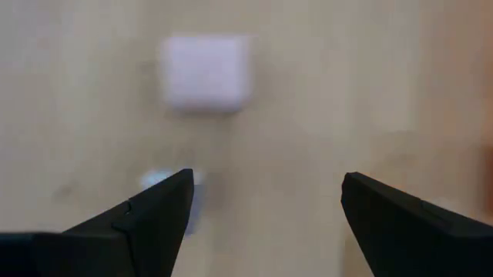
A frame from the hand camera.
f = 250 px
Depth-wise, along the approach, the pale pink block seen at (206, 71) lies in front of the fingers by 4 centimetres.
To center on the pale pink block seen at (206, 71), the arm must translate left.
To bring the jaws onto the pale pink block seen at (206, 71) vertically in the wrist view, the gripper should travel 4 centimetres up.
